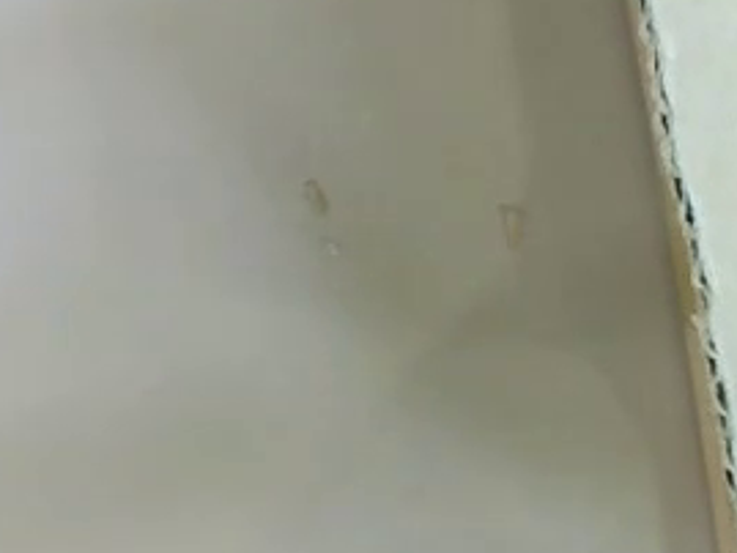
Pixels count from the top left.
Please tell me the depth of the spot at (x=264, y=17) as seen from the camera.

Approx. 0.265 metres.

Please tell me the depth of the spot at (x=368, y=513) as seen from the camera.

Approx. 0.287 metres.

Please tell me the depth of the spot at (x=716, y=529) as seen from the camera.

Approx. 0.314 metres.

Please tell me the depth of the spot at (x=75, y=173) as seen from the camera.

Approx. 0.259 metres.

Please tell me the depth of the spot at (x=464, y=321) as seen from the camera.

Approx. 0.287 metres.

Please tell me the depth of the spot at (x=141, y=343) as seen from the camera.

Approx. 0.268 metres.

